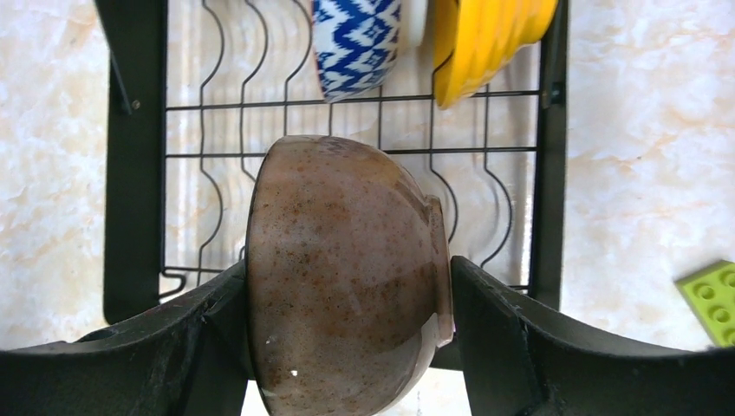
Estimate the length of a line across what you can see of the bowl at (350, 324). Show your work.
Real span ≈ 6.5 cm
Edge pixels: (247, 278), (448, 271)
Span in pixels = sqrt((448 - 247)^2 + (278 - 271)^2) = 201 px
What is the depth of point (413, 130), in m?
0.28
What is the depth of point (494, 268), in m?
0.27
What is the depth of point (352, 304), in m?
0.11
